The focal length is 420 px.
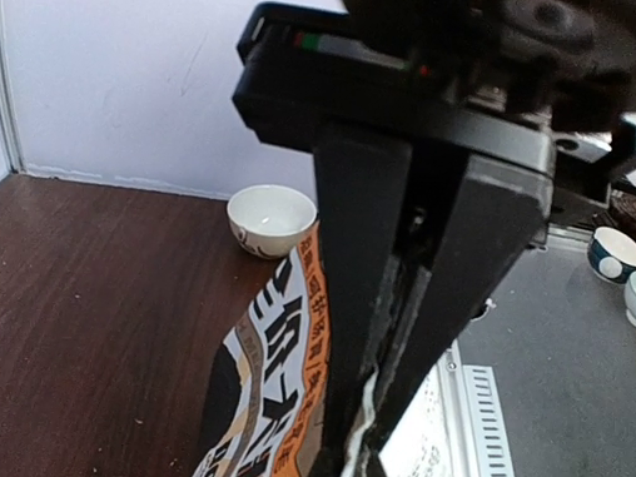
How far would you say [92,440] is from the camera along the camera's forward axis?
1.093 feet

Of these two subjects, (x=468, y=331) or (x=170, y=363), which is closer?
(x=170, y=363)

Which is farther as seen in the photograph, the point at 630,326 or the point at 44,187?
the point at 44,187

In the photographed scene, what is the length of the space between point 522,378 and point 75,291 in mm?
564

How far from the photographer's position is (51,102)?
0.639 m

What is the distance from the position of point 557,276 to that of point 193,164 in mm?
641

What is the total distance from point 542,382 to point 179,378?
16.62 inches

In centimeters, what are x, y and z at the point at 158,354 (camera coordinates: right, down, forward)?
(-17.4, 12.4, 42.3)

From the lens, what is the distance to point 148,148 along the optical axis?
68.5cm

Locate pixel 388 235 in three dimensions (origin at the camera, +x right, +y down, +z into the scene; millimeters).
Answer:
(14, -1, 84)

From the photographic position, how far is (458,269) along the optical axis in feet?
0.271

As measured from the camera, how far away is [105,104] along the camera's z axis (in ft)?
2.108

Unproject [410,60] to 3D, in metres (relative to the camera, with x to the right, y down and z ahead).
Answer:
(0.019, -0.038, 0.083)

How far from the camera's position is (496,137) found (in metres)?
0.080

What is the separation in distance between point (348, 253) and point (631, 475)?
0.510 metres

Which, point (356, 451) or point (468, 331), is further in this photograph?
point (468, 331)

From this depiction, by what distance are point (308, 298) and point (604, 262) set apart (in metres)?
0.622

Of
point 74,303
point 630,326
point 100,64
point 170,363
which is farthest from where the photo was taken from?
point 100,64

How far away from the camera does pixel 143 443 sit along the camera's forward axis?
1.122 ft

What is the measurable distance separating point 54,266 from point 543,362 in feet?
2.171

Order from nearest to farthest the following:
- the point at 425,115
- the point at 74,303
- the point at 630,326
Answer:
1. the point at 425,115
2. the point at 74,303
3. the point at 630,326

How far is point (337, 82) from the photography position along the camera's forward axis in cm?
8.4

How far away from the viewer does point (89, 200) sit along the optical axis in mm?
623
